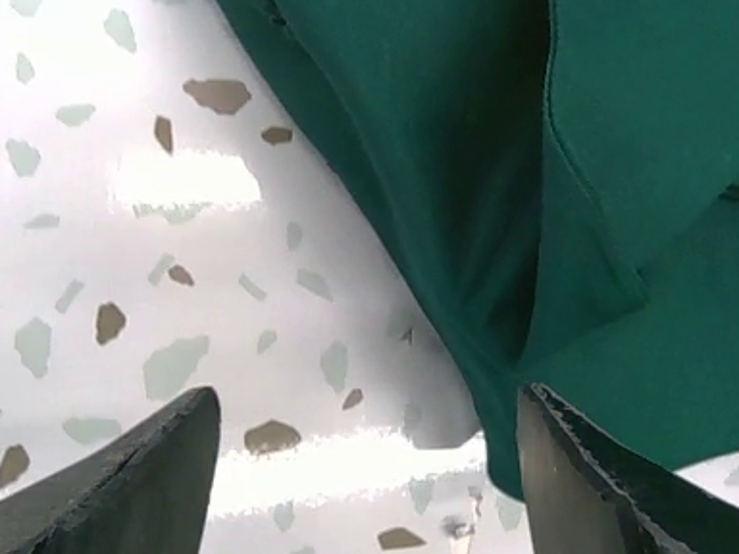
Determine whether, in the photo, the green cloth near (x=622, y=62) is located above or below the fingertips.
above
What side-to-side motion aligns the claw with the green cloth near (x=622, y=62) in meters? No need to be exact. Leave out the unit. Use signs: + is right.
0.07
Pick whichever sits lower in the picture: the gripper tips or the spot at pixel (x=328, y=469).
the spot at pixel (x=328, y=469)
